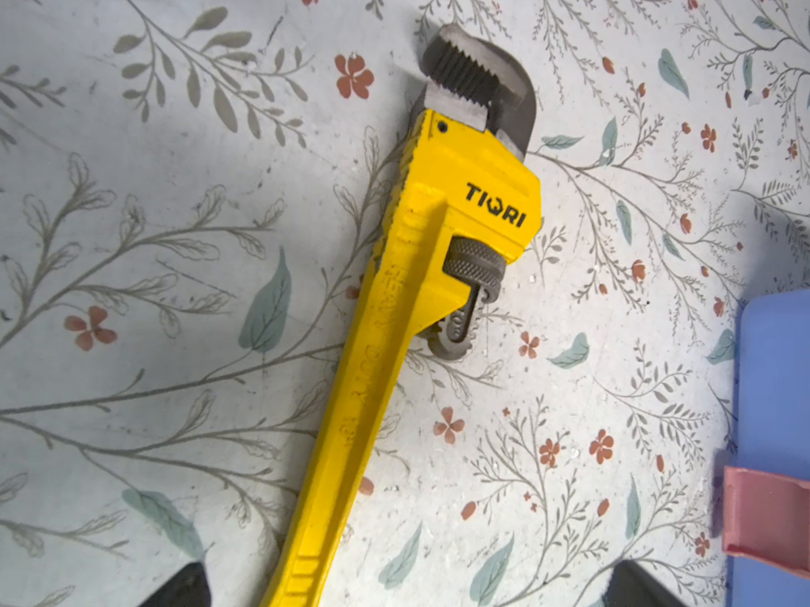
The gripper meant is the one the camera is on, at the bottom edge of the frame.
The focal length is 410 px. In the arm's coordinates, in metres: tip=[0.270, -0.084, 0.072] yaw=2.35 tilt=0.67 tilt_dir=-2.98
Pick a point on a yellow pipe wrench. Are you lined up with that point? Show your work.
Yellow pipe wrench: pixel (462, 218)
Going straight down, the gripper lands at: (343, 519)
Gap right in the image: about 0.042 m
Gap up in the image: about 0.103 m
Image right, in the arm's axes = (cos(yaw), sin(yaw)) = (cos(2.35), sin(2.35)) = (-0.703, 0.711)
Image up, in the arm's axes = (-sin(yaw), cos(yaw)) = (-0.711, -0.703)
Move = gap right * image right + gap up * image up = 0.042 * (-0.703, 0.711) + 0.103 * (-0.711, -0.703) = (-0.103, -0.043) m
Target = tip + move = (0.270, -0.084) + (-0.103, -0.043) = (0.167, -0.127) m
Length of the move = sqrt((-0.103)^2 + (-0.043)^2) = 0.112 m
Lined up (within 0.02 m)? 0.112 >= 0.02, so no
